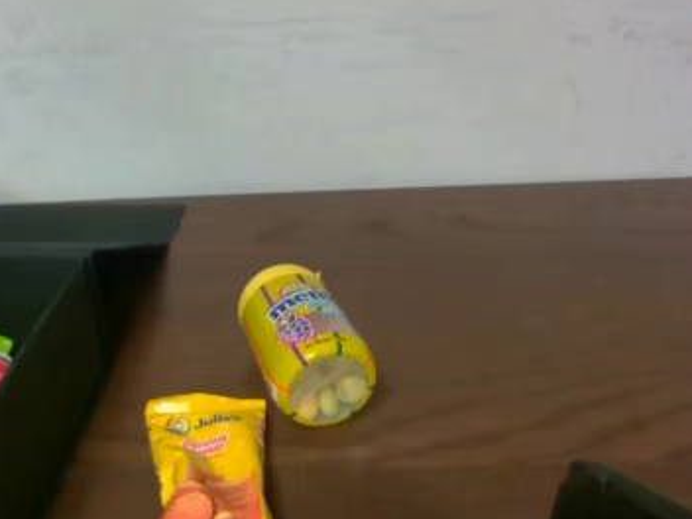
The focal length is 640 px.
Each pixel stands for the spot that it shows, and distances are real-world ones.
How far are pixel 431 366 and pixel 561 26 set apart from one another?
34.1 centimetres

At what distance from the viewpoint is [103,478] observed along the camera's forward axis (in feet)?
0.991

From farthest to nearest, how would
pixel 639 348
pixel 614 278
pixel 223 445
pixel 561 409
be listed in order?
pixel 614 278 > pixel 639 348 > pixel 561 409 > pixel 223 445

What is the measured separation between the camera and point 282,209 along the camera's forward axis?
22.96 inches

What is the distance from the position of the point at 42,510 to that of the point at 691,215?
547 mm

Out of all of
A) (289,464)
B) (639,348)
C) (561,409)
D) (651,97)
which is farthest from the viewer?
(651,97)

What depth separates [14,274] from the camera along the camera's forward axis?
34.1 cm

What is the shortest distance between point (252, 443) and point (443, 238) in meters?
0.287

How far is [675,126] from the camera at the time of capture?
631 millimetres

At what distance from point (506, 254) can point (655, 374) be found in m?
0.150

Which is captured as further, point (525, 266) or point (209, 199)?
point (209, 199)

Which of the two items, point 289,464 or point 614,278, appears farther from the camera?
point 614,278

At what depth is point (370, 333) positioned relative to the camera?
0.420 m

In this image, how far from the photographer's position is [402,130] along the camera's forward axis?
0.602 metres

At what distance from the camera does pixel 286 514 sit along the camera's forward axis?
0.291 m

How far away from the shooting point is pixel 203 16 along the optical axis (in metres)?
0.533

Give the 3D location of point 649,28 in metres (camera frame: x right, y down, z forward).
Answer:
(0.249, -0.193, 0.585)

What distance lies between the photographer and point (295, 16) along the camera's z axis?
543mm

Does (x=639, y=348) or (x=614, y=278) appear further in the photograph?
(x=614, y=278)

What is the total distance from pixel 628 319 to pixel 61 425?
0.354m

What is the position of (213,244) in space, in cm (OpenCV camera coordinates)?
(-11.0, -1.2, 51.8)

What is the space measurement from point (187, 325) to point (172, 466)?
5.85 inches

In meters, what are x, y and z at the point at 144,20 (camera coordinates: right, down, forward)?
(-0.171, -0.204, 0.527)
